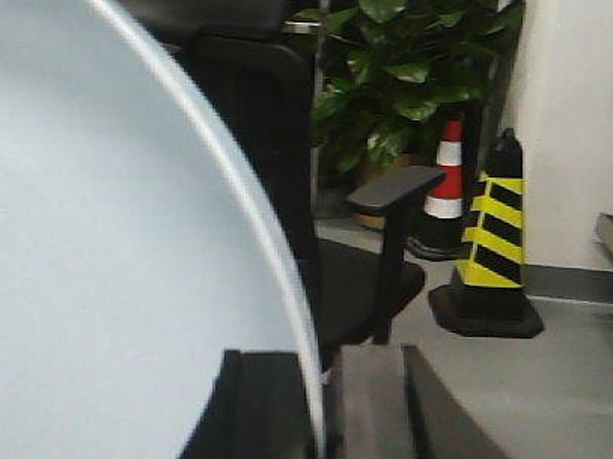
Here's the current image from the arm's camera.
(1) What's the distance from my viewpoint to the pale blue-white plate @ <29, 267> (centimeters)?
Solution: Looks like 14.3 centimeters.
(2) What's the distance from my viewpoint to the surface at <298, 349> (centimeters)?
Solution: Looks like 10.7 centimeters.
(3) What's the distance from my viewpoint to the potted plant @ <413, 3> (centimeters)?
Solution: Looks like 260.8 centimeters.
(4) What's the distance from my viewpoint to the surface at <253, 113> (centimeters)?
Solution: Looks like 115.6 centimeters.
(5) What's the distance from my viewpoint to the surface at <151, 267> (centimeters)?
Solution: Looks like 13.6 centimeters.
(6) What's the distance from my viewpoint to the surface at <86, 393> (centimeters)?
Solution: Looks like 14.2 centimeters.
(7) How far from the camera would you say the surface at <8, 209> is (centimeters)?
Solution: That's 14.2 centimeters.
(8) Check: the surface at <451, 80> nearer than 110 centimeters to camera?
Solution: no
